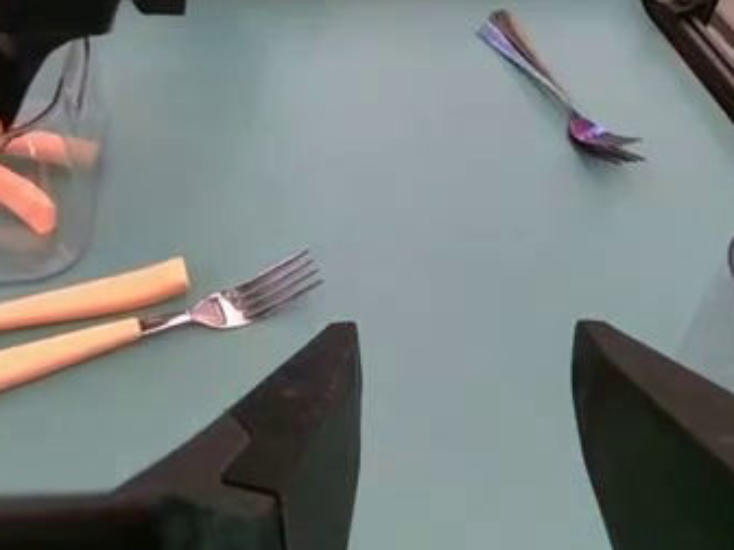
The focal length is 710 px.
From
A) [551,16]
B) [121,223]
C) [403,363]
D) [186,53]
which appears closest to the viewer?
[403,363]

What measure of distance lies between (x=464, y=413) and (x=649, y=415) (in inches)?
10.88

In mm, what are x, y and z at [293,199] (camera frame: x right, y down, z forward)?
(-43, -45, 429)

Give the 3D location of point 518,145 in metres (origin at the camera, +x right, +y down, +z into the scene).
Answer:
(0.103, -0.088, 0.475)

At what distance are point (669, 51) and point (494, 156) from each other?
0.21 metres

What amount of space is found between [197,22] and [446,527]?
0.41 m

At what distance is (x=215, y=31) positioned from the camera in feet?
1.72

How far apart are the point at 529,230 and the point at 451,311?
0.08 m

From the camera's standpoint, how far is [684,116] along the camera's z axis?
0.51 meters

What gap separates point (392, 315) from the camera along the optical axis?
0.38 meters

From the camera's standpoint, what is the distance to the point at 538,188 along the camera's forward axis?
45.1 centimetres

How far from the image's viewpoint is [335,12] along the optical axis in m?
0.56

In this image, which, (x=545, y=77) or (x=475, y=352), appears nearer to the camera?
(x=475, y=352)

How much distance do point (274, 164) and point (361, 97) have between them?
0.09 m

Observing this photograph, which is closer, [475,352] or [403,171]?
[475,352]

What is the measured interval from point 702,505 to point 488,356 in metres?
0.30

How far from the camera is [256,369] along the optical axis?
35.6cm

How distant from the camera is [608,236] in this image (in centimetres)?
43.0

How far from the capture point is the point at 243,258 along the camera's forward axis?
397 mm

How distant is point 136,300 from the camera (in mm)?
361

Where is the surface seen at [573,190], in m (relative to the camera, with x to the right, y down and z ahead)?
(0.134, -0.054, 0.452)

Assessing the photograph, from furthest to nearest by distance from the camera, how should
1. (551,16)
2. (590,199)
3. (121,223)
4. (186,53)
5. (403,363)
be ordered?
(551,16)
(186,53)
(590,199)
(121,223)
(403,363)
